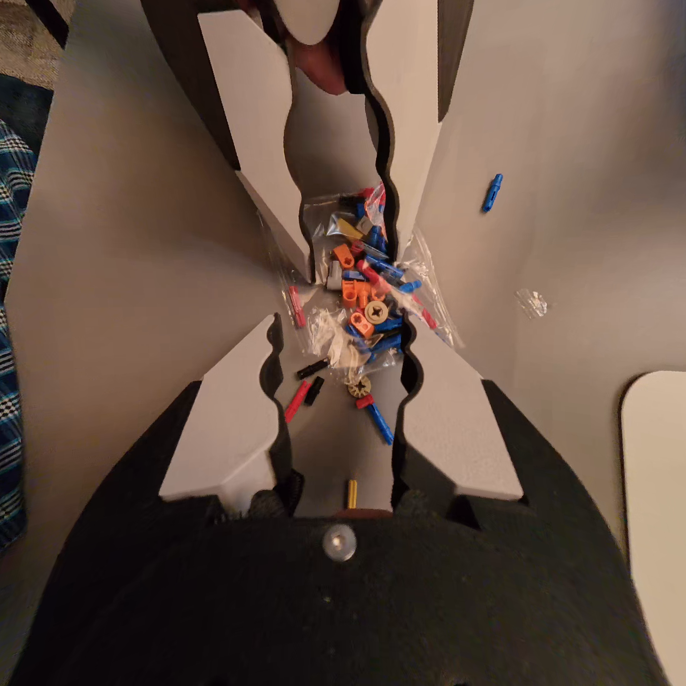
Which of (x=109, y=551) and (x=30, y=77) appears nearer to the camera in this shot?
(x=109, y=551)

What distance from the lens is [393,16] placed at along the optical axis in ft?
0.302

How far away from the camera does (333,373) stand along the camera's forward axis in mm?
163

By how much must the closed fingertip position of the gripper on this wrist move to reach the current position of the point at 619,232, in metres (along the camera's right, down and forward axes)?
(0.178, -0.057, 0.034)

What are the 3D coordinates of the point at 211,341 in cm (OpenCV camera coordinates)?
(-7.3, -0.1, 16.0)

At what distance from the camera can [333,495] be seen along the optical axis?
0.154 metres

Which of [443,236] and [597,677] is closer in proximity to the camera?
[597,677]

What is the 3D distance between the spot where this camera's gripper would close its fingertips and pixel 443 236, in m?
0.084

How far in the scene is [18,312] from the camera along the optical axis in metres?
0.153

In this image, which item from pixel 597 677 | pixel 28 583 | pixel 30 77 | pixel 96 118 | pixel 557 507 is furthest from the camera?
pixel 30 77

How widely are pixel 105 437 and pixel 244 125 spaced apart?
0.161 m

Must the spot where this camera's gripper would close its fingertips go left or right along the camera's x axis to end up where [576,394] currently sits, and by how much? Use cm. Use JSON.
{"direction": "right", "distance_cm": 13.8}

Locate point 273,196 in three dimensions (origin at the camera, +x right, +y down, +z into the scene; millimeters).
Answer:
(-29, -62, 122)

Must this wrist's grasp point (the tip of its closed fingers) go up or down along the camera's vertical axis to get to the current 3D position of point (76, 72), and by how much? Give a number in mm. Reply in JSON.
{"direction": "up", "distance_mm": 146}

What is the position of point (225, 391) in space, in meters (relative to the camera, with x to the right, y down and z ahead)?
(-0.035, 0.014, 0.086)

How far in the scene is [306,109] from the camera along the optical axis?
7.09 inches

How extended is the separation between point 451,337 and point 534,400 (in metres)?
0.061

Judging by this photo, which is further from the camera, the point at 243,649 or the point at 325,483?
the point at 325,483

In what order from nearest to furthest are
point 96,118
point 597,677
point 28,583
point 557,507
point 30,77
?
point 597,677, point 557,507, point 28,583, point 96,118, point 30,77

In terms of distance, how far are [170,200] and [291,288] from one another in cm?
8.7

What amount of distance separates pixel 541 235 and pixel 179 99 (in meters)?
0.238

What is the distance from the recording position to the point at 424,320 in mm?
169

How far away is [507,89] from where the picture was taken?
19.3 cm

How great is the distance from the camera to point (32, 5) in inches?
15.73

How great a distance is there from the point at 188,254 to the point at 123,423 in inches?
3.84

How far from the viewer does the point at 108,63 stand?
173 millimetres

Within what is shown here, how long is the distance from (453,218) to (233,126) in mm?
132
